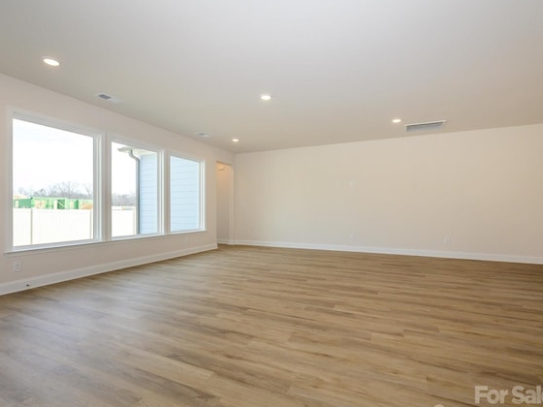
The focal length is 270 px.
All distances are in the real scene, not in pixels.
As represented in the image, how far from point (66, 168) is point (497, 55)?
560 centimetres

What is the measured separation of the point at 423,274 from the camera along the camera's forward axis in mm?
4222

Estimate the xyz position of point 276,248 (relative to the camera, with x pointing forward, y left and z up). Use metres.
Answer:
(7.02, -0.13, -1.20)

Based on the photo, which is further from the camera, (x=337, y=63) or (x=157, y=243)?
(x=157, y=243)

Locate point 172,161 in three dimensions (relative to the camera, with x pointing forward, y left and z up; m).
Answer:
(5.75, 2.17, 0.91)

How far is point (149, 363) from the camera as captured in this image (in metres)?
1.68

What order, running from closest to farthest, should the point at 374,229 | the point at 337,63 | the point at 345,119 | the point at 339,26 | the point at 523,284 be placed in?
the point at 339,26, the point at 337,63, the point at 523,284, the point at 345,119, the point at 374,229

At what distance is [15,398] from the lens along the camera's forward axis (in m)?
1.35

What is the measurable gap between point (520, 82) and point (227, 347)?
4632 mm

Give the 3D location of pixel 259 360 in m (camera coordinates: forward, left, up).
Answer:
(1.75, 0.08, -1.06)

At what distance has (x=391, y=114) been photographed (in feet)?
15.5

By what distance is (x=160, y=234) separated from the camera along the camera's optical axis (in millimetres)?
5331

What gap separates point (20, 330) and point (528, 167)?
26.3 feet

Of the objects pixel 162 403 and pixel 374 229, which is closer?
pixel 162 403

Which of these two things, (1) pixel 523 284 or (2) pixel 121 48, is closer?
(2) pixel 121 48

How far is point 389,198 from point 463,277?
258 centimetres

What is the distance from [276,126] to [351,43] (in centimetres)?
276

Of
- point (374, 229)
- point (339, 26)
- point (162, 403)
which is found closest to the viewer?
point (162, 403)

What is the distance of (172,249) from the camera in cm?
556

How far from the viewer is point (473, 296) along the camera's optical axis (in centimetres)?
319

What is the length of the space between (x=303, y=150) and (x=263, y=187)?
59.2 inches

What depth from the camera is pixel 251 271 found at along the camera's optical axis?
432 centimetres

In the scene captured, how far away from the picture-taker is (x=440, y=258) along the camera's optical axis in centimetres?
573
